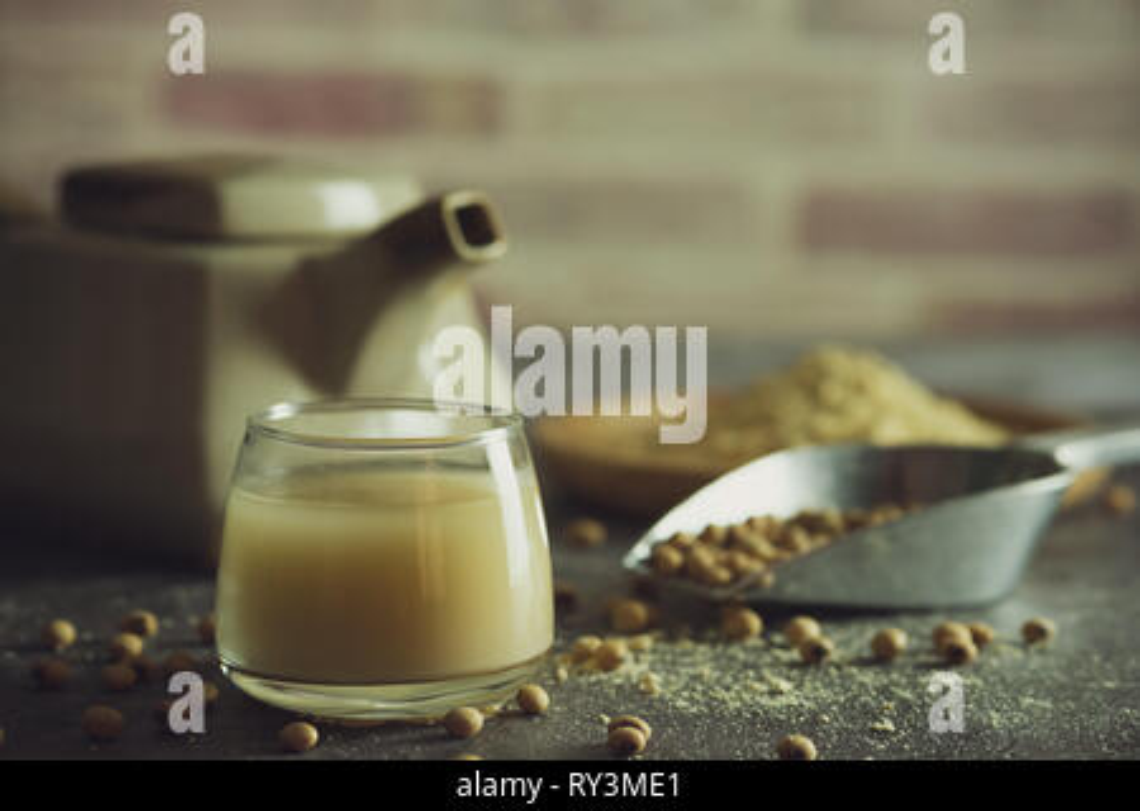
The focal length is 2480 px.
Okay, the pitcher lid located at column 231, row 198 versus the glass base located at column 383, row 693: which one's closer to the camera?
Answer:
The glass base
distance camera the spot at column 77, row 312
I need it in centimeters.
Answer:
63.6 centimeters
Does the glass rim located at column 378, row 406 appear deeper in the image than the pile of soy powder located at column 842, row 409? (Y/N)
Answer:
N
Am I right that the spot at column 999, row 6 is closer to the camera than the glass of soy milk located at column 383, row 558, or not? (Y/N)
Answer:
N
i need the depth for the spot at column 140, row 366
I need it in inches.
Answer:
24.8 inches
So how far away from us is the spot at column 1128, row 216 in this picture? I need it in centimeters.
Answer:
99.9 centimeters
